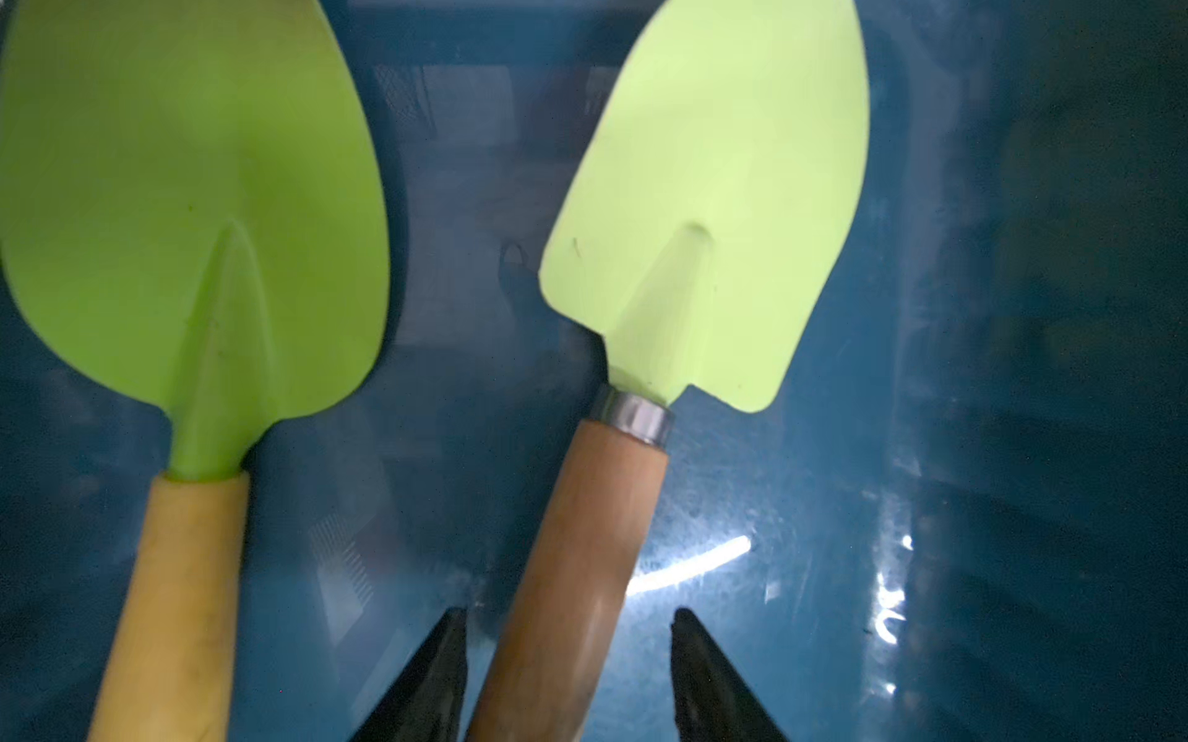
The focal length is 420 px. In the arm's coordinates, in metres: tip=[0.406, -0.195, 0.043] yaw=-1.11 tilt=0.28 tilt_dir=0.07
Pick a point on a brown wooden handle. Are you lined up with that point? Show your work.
Brown wooden handle: at (578, 545)
Where the gripper would land: (575, 594)
Offset right in the image ≈ 0.000 m
Offset up in the image ≈ 0.016 m
Image right, in the arm's axes = (cos(yaw), sin(yaw)) = (cos(-1.11), sin(-1.11)) = (0.445, -0.896)
Image up, in the arm's axes = (-sin(yaw), cos(yaw)) = (0.896, 0.445)
Move = offset right × image right + offset up × image up = 0.000 × (0.445, -0.896) + 0.016 × (0.896, 0.445) = (0.014, 0.007) m
New position = tip + move = (0.406, -0.195) + (0.014, 0.007) = (0.420, -0.188) m
Distance to move = √(0.014² + 0.007²) = 0.016 m
Lined up (within 0.02 m)? 0.016 < 0.02, so yes
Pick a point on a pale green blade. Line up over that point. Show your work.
Pale green blade: at (706, 193)
Where the gripper would land: (575, 594)
Offset right in the image ≈ 0.031 m
Offset up in the image ≈ 0.083 m
Image right, in the arm's axes = (cos(yaw), sin(yaw)) = (cos(-1.11), sin(-1.11)) = (0.445, -0.896)
Image up, in the arm's axes = (-sin(yaw), cos(yaw)) = (0.896, 0.445)
Move = offset right × image right + offset up × image up = 0.031 × (0.445, -0.896) + 0.083 × (0.896, 0.445) = (0.088, 0.009) m
New position = tip + move = (0.406, -0.195) + (0.088, 0.009) = (0.494, -0.186) m
Distance to move = √(0.088² + 0.009²) = 0.088 m
Lined up before the move (within 0.02 m)? 0.088 ≥ 0.02, so no
